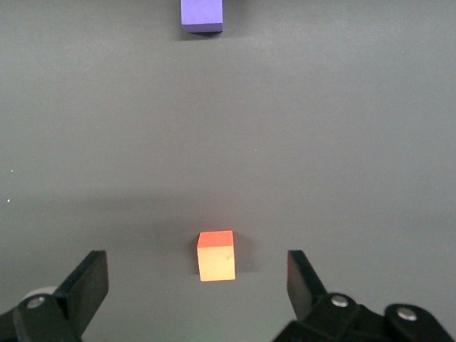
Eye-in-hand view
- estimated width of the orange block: 0.060 metres
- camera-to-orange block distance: 0.513 metres
